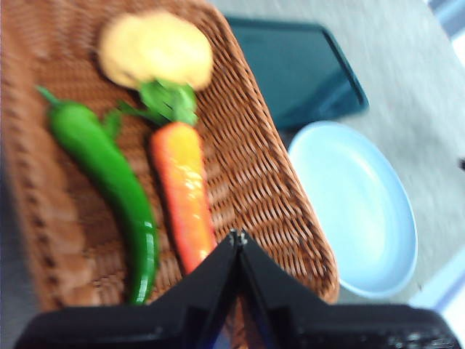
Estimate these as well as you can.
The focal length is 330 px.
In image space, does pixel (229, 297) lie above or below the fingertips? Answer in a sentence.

In the picture, pixel (229, 297) is below the fingertips.

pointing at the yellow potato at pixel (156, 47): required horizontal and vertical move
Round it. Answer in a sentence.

Aligning the claw with the yellow potato at pixel (156, 47) in the tool frame takes 6 centimetres left and 7 centimetres up.

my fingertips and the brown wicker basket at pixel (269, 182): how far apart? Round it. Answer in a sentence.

Distance from the claw tips to the brown wicker basket at pixel (269, 182) is estimated at 15 centimetres.

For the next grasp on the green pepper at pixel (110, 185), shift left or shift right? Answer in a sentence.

To grasp the green pepper at pixel (110, 185), the jaws have to slide left.

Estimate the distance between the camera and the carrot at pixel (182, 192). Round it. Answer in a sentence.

The carrot at pixel (182, 192) sits 25 centimetres from the camera.

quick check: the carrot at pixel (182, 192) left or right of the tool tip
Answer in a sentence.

To bring the tool in line with the carrot at pixel (182, 192), nudge it left.

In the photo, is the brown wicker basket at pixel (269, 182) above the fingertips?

Yes.

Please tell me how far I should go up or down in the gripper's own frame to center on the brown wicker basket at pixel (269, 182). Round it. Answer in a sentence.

In the gripper frame, the vertical correction needed to align with the brown wicker basket at pixel (269, 182) is 3 centimetres down.

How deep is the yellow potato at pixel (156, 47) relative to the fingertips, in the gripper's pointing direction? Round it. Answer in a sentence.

The approach-axis offset between the TCP and the yellow potato at pixel (156, 47) is 15 centimetres.

